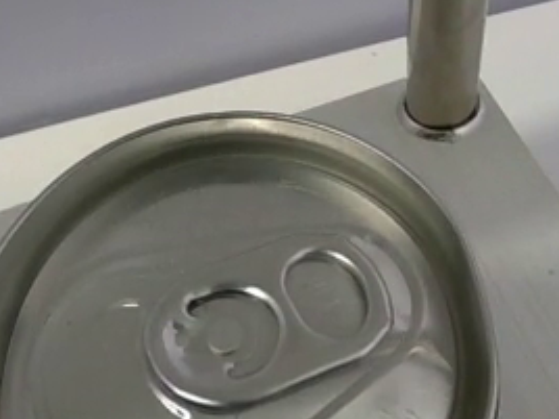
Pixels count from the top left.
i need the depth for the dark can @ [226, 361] Roughly 9.3 cm.
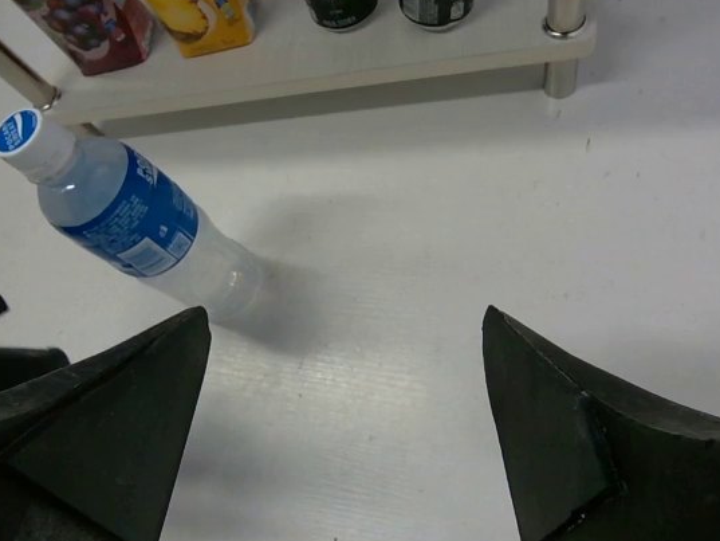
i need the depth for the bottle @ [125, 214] Roughly 28.8 cm.
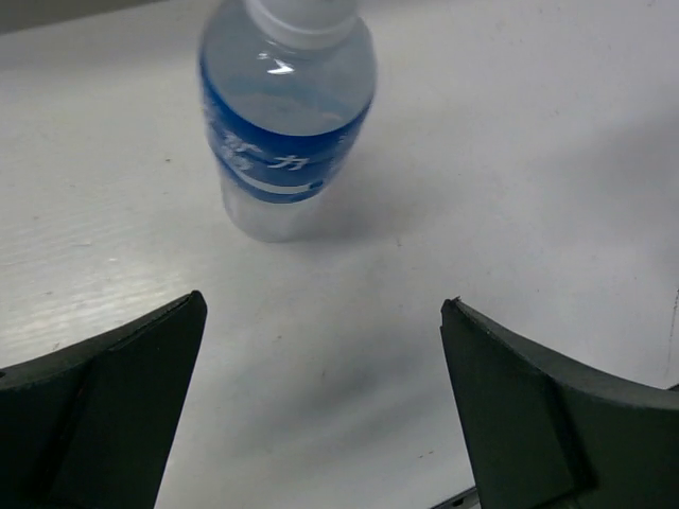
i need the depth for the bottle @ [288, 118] Roughly 13.0 cm.
